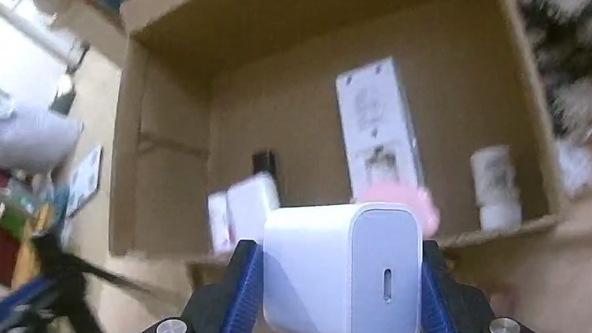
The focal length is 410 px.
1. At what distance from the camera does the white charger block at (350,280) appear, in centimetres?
approx. 9.6 centimetres
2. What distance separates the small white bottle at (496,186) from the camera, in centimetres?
approx. 22.3 centimetres
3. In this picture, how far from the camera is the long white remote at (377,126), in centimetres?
approx. 27.1 centimetres
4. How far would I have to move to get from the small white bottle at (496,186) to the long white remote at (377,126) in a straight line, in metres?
approx. 0.089 metres
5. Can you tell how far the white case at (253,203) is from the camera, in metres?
approx. 0.294 metres
